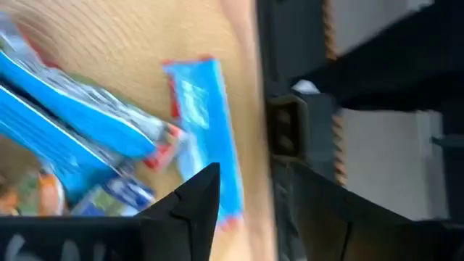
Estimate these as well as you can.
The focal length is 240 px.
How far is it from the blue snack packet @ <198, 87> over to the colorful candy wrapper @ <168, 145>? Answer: ~0.040 m.
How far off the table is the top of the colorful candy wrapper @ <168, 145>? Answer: ~0.023 m.
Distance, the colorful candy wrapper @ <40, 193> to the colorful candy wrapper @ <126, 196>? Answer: ~0.042 m.
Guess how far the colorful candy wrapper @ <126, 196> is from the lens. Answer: ~0.137 m.
